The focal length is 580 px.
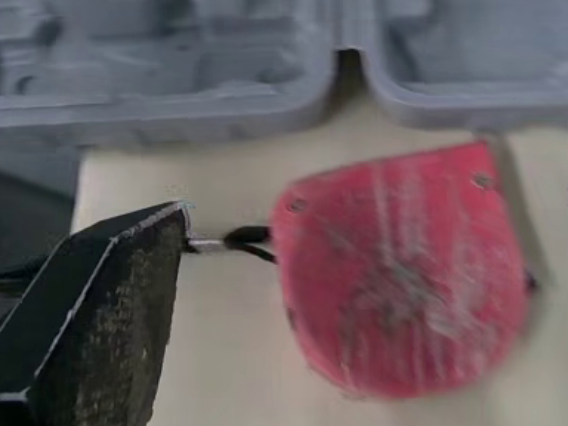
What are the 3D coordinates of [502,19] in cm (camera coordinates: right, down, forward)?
(6.3, -5.6, 16.0)

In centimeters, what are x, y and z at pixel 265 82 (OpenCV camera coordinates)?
(-0.5, -3.6, 15.8)

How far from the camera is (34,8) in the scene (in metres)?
0.176

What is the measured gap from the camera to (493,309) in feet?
0.416

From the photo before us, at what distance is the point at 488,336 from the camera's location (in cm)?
12.6

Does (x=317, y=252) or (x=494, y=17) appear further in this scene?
(x=494, y=17)

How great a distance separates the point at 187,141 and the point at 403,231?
6.3cm

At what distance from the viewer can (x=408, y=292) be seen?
13.0 centimetres

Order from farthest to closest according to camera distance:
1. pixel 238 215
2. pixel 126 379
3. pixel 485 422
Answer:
pixel 238 215 > pixel 485 422 > pixel 126 379

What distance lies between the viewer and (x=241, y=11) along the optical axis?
16.6cm

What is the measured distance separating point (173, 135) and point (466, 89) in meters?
0.078

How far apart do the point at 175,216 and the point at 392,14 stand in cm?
9.3

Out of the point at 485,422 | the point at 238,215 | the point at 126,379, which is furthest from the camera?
the point at 238,215

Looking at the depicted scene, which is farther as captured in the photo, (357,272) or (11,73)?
(11,73)

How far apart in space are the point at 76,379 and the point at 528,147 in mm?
128

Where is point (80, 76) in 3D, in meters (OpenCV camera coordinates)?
(-0.058, -0.039, 0.168)

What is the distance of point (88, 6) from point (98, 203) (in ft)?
0.197

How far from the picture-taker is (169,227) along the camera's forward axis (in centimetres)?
9.4

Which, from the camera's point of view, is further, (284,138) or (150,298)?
(284,138)

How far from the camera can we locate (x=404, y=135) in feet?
0.506

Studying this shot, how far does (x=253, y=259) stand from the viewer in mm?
149

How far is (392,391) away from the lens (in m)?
0.125

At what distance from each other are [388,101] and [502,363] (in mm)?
70
